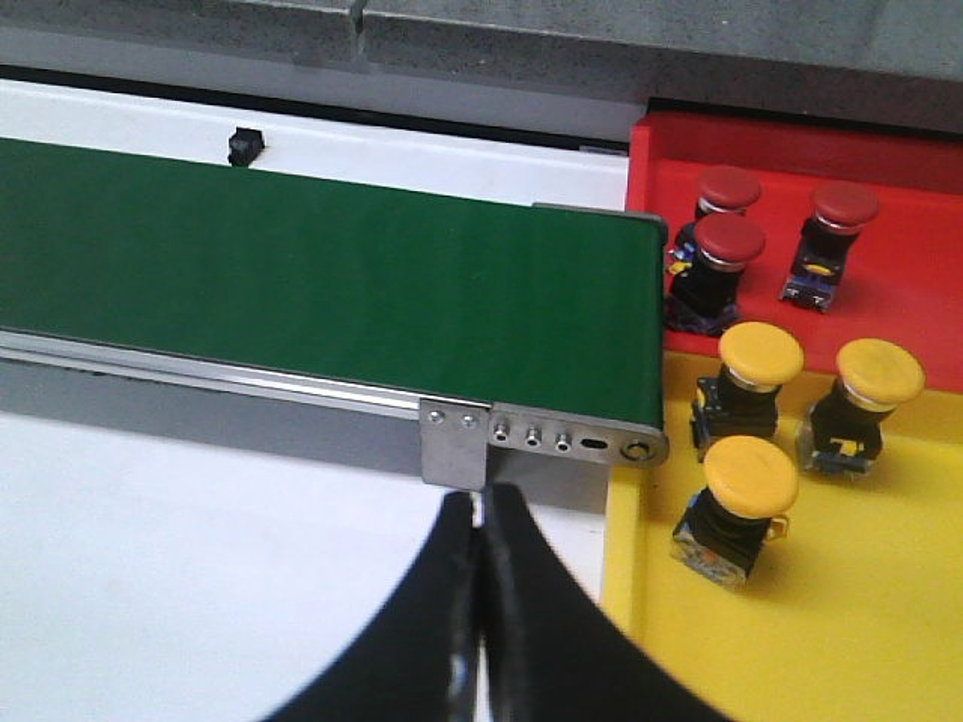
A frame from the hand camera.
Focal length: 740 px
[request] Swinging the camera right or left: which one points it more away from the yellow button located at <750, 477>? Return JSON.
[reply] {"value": "left"}
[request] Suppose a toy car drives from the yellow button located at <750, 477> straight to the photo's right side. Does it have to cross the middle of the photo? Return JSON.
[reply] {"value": "no"}
